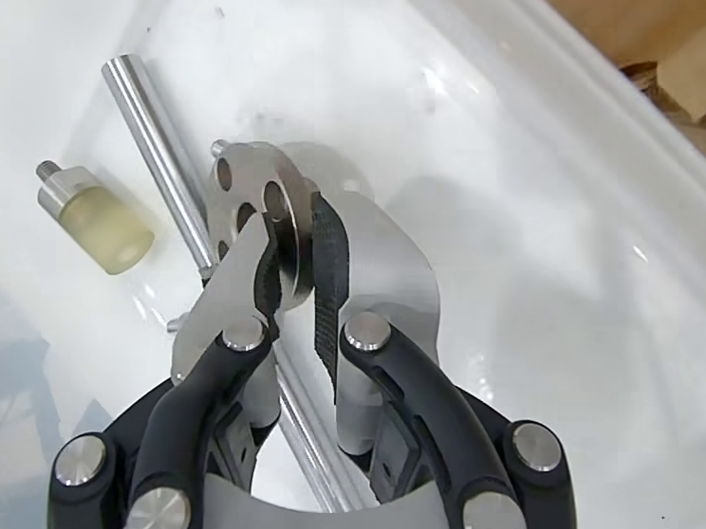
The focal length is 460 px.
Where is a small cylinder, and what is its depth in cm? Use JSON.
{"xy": [95, 217], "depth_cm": 19.0}
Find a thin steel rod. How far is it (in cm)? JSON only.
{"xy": [147, 132], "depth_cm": 17.9}
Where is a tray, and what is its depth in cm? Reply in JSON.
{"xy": [529, 7], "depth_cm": 12.3}
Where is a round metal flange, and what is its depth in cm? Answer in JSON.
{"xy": [249, 181], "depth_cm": 12.7}
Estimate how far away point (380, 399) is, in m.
0.081
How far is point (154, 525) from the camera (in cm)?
6.0
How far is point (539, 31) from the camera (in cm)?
12.4
